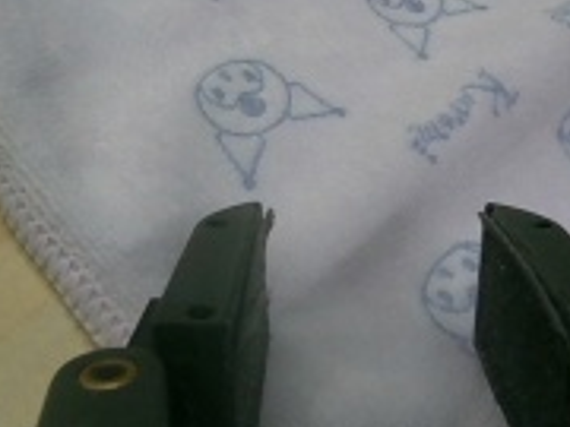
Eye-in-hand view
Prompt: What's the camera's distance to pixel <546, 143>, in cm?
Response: About 15.7 cm

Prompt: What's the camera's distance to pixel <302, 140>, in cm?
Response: About 12.4 cm

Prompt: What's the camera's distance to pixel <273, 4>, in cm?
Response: About 15.3 cm

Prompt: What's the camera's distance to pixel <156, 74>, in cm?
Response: About 12.6 cm

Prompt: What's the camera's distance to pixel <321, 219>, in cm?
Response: About 11.1 cm

